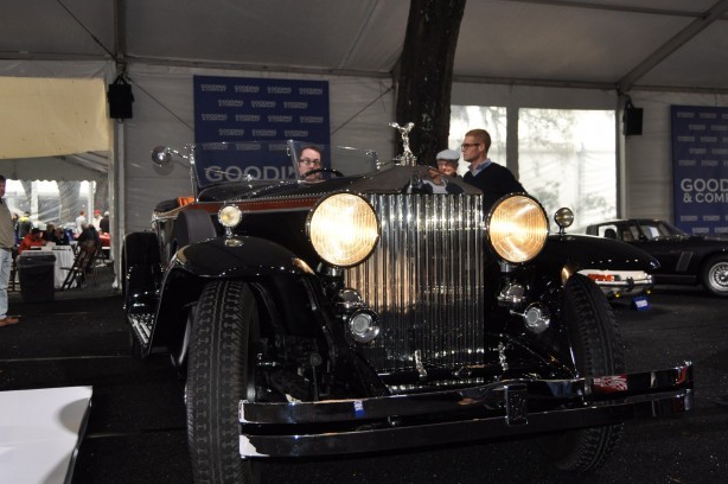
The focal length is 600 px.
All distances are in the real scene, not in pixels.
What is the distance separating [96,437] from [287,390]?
113cm

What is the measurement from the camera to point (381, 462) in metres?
2.53

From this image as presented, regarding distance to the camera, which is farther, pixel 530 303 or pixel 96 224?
pixel 96 224

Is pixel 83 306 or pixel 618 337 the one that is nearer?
pixel 618 337

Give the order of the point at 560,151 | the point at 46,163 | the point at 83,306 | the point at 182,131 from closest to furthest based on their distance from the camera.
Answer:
the point at 83,306 → the point at 182,131 → the point at 560,151 → the point at 46,163

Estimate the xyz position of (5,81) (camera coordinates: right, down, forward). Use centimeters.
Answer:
(-515, -231, 848)

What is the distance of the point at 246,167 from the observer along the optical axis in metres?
3.78

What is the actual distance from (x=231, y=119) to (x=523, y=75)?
5158 mm

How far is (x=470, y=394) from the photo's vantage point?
1.77 m

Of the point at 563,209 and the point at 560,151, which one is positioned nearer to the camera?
the point at 563,209

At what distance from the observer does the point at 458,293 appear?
235cm

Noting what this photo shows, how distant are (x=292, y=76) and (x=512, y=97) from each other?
157 inches

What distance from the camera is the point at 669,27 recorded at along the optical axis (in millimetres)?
9709

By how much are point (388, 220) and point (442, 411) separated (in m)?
0.79

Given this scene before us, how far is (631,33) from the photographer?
9.78 m

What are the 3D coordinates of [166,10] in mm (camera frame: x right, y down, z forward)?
(-2626, -3078, 7942)

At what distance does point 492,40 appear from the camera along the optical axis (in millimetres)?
9473

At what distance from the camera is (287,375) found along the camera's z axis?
228 cm

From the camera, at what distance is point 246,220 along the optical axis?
261cm

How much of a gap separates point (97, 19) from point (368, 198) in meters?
7.33

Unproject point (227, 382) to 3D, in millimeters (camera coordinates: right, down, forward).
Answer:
(-414, 424, 1805)

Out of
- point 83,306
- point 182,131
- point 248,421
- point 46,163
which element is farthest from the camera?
point 46,163

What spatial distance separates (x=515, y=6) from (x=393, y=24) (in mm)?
1743
